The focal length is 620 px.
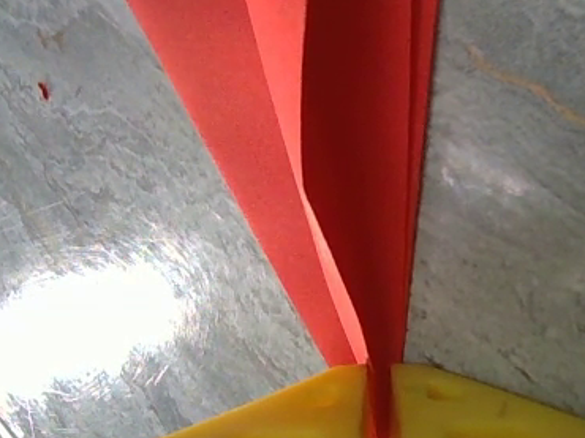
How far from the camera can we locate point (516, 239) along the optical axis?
72 mm

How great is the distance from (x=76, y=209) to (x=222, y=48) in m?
0.076

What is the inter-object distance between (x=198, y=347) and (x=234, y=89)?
0.200 ft

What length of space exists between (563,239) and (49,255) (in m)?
0.146

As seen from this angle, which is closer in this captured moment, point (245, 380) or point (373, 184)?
point (373, 184)

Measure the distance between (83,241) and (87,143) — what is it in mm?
29

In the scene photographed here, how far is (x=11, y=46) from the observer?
0.154 metres

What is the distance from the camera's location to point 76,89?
0.138 meters

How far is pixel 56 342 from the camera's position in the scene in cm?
19.5

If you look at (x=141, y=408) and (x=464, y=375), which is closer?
(x=464, y=375)

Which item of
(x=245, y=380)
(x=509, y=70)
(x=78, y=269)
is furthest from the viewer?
(x=78, y=269)

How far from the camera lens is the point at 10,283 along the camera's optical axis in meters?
0.207

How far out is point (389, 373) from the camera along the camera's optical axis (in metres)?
0.090

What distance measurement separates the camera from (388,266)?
8.4cm

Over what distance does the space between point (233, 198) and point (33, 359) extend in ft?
0.442

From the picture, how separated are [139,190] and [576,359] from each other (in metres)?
0.092

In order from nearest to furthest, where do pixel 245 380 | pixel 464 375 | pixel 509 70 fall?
pixel 509 70 → pixel 464 375 → pixel 245 380

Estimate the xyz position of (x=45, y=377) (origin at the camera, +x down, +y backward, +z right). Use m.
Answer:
(0.049, -0.212, -0.077)

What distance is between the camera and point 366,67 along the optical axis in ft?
0.241

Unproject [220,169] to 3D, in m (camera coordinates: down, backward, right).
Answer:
(-0.009, -0.108, -0.012)

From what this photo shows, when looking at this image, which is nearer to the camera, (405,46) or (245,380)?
(405,46)

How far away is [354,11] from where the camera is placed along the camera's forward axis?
71mm

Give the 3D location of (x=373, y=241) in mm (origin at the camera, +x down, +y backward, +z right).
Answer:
(3, -83, 11)
